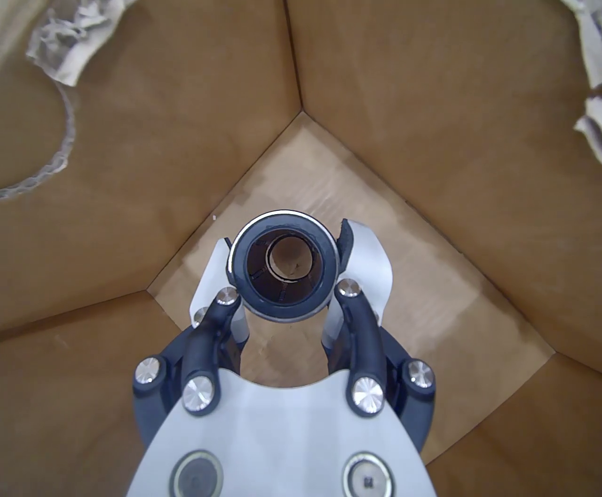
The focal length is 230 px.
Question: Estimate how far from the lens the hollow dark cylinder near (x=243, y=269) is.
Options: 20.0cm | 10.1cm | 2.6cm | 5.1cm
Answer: 10.1cm

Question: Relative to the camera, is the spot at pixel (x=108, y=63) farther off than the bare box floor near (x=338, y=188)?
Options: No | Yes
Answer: No

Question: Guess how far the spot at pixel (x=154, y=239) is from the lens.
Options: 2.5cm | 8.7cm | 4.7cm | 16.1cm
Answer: 16.1cm

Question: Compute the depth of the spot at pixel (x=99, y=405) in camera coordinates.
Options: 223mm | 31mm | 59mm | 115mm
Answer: 115mm

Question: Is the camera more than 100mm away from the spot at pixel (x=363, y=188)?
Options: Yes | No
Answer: Yes

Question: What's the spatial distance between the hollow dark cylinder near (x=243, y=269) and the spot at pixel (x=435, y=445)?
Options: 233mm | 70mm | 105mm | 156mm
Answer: 233mm

